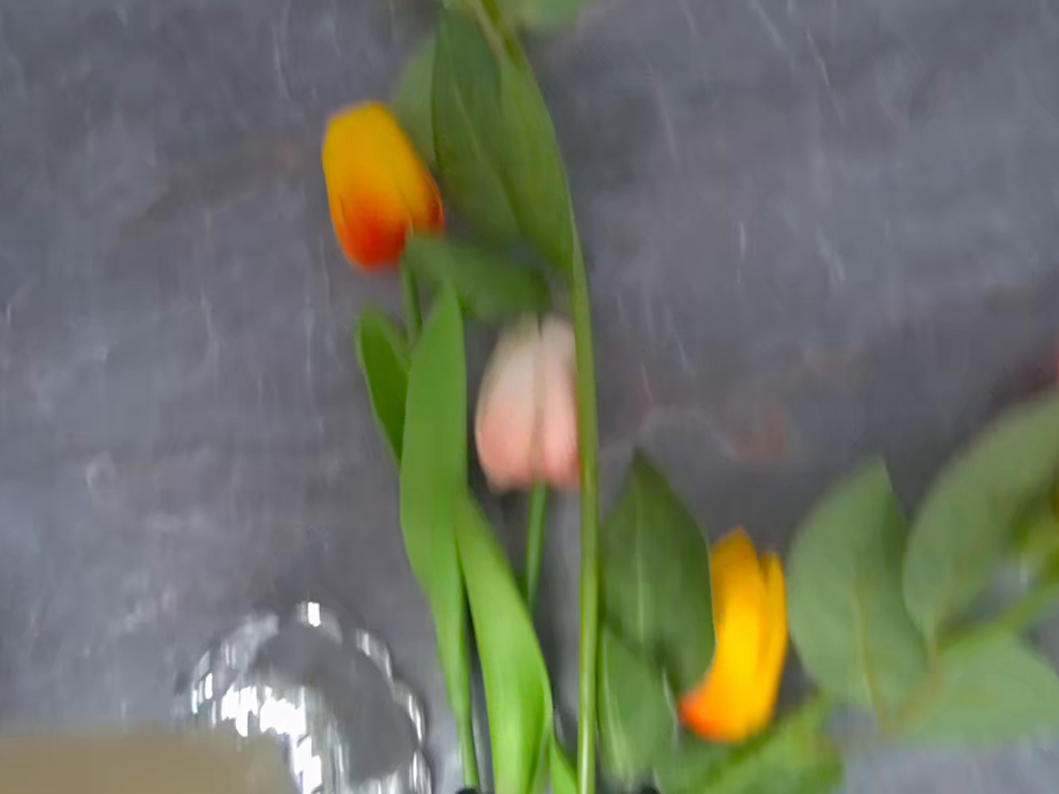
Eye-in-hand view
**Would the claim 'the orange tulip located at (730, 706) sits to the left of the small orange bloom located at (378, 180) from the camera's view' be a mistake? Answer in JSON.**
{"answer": "yes"}

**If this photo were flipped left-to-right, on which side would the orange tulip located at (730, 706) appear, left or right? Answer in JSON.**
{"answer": "left"}

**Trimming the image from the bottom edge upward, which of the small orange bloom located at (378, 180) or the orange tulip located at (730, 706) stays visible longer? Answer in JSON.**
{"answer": "the small orange bloom"}

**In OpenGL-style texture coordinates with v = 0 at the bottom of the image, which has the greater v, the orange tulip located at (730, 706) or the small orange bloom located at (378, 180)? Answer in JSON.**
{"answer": "the small orange bloom"}

